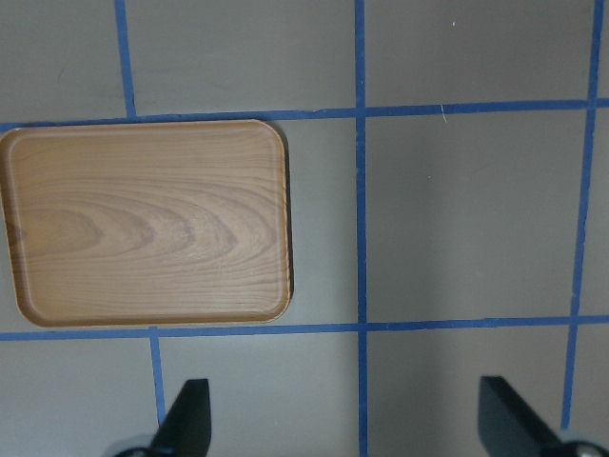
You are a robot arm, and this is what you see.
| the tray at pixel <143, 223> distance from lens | 0.487 m |
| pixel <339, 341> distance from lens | 0.512 m |
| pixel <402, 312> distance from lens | 0.505 m |
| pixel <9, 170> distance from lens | 0.476 m |
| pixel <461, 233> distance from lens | 0.487 m |
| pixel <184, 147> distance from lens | 0.472 m |
